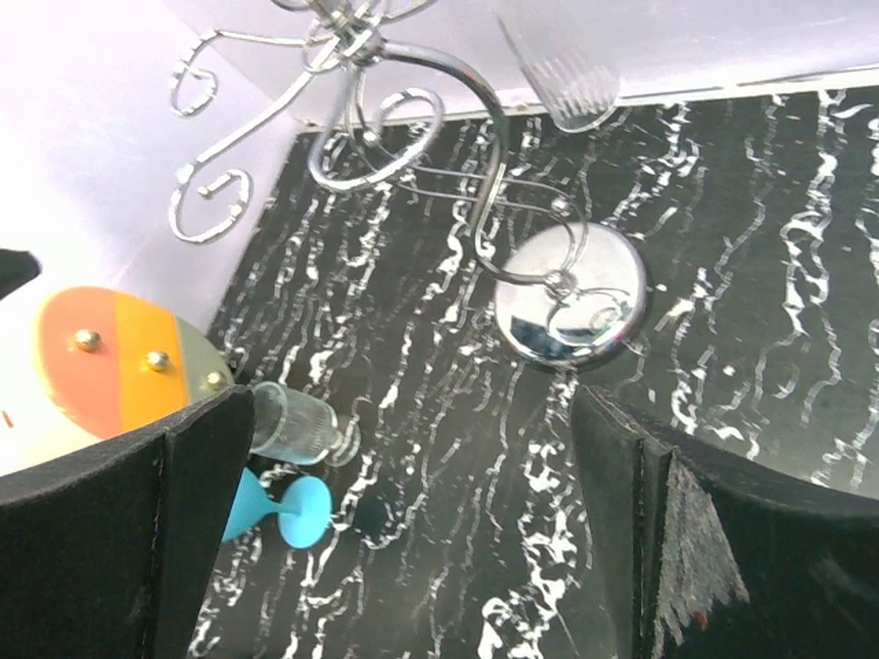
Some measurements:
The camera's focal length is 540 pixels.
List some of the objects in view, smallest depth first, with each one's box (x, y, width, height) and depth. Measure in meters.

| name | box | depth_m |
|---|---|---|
| round silver disc | [494, 224, 153, 144] | 0.467 |
| metal scroll stand | [169, 0, 478, 368] | 0.478 |
| clear wine glass | [251, 382, 110, 85] | 0.495 |
| orange and yellow object | [0, 287, 232, 188] | 0.542 |

